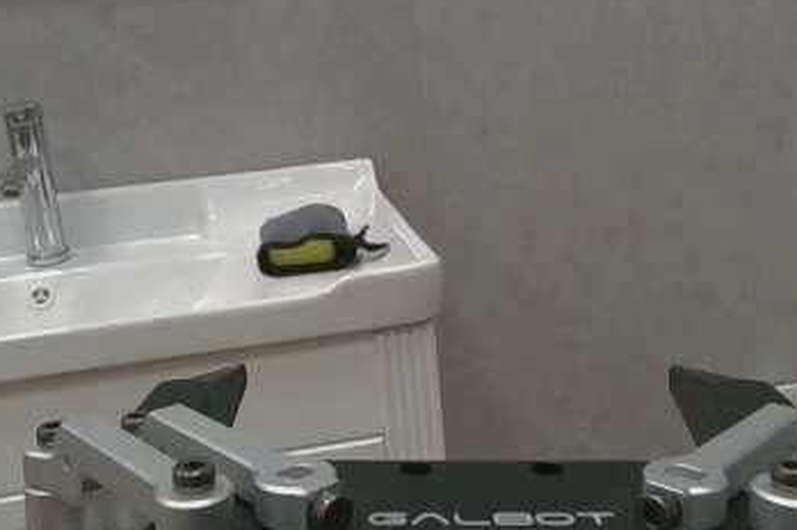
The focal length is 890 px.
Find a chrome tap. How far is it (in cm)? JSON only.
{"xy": [23, 181], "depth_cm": 94.7}
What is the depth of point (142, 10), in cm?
110.9
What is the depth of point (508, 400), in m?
1.279
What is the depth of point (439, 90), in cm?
119.6
